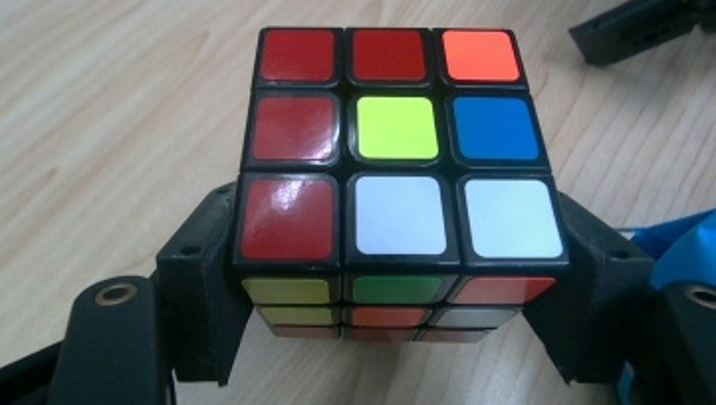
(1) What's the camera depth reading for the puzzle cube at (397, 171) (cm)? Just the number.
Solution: 7.9
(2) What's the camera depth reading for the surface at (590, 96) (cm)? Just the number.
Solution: 19.5
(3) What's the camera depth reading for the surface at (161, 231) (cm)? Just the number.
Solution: 16.6
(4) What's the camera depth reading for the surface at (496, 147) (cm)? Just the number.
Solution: 8.2
